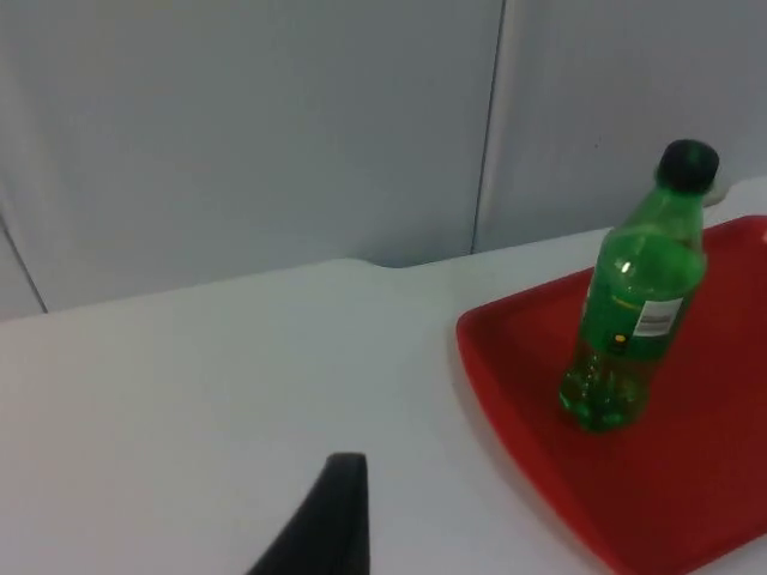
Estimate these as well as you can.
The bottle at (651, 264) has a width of 5.8 cm.
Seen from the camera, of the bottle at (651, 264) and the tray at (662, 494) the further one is the tray.
